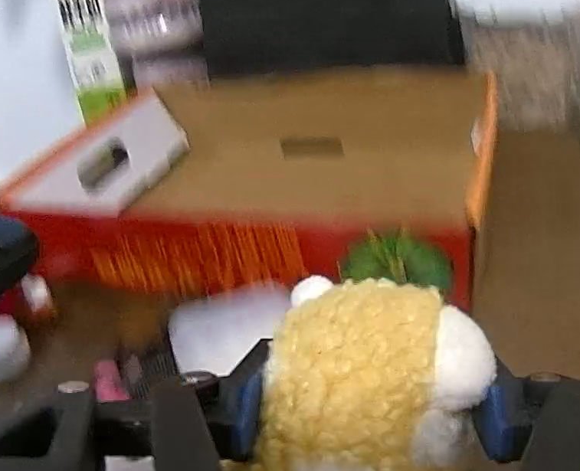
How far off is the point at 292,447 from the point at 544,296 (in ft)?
0.803

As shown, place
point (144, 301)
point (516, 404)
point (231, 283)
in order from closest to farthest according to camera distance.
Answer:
point (516, 404) → point (231, 283) → point (144, 301)

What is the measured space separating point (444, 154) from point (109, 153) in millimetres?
287

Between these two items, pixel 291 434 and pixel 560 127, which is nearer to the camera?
pixel 291 434

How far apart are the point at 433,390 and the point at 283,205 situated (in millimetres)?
338

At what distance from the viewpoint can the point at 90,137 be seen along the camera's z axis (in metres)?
0.463

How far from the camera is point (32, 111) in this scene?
2.952 feet

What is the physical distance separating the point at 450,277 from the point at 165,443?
0.719ft

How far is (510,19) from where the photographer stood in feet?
1.432

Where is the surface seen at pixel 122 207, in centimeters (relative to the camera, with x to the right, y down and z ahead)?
(-14.3, -2.3, 47.1)

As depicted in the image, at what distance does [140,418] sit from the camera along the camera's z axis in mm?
94

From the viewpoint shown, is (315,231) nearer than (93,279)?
Yes

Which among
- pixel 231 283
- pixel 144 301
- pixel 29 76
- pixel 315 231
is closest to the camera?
pixel 315 231

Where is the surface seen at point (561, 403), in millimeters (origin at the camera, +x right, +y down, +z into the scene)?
(43, 28, 83)

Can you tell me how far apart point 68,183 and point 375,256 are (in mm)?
270

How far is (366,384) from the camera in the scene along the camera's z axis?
0.108 metres

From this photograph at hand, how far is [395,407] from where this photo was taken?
0.344 feet

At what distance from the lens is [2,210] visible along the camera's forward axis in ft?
1.212

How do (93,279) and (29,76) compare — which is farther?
(29,76)

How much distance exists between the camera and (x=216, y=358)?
0.775 feet

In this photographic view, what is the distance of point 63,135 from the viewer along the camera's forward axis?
89.7cm

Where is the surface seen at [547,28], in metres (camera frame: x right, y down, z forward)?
(0.216, -0.178, 0.430)

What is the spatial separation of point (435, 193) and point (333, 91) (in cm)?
13.3
